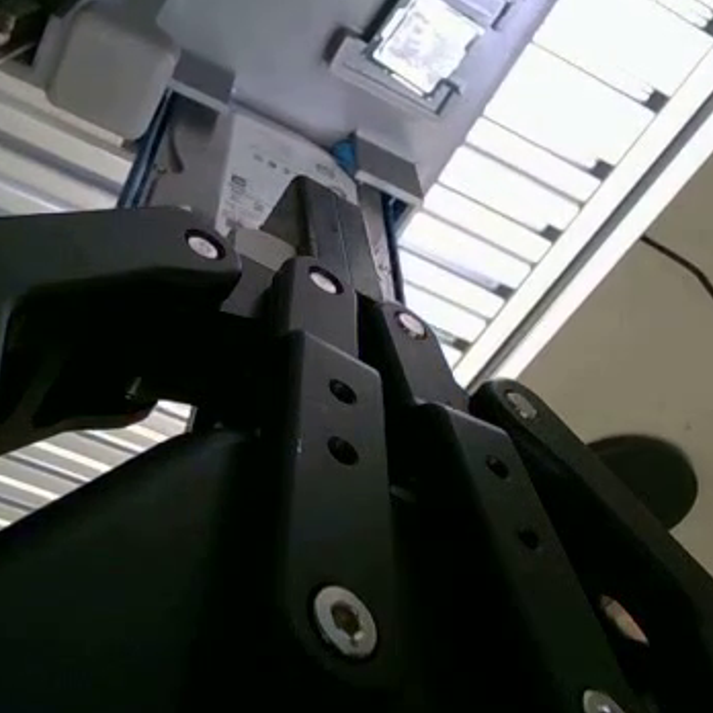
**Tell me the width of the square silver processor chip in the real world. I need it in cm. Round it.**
3

